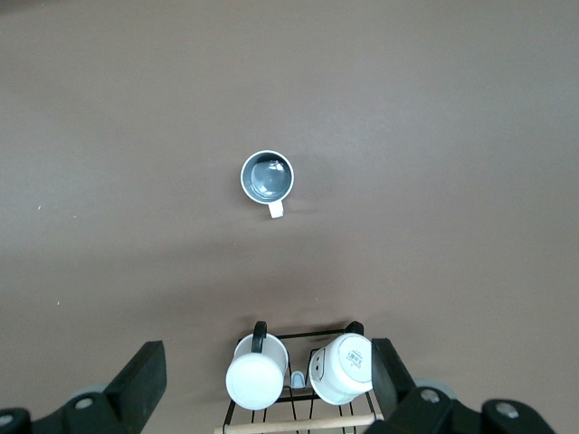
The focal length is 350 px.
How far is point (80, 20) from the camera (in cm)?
60.6
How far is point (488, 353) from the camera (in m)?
0.66
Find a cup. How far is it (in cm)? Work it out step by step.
Position in the image: (256, 372)
Edges: (244, 408), (271, 335)
Span in the image = sqrt((271 - 244)**2 + (408 - 335)**2) = 78 px
Real span ~ 11.7 cm
Depth = focal length * real span / span in the image = 350 * 11.7 / 78 = 52.5 cm
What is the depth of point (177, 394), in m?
0.69
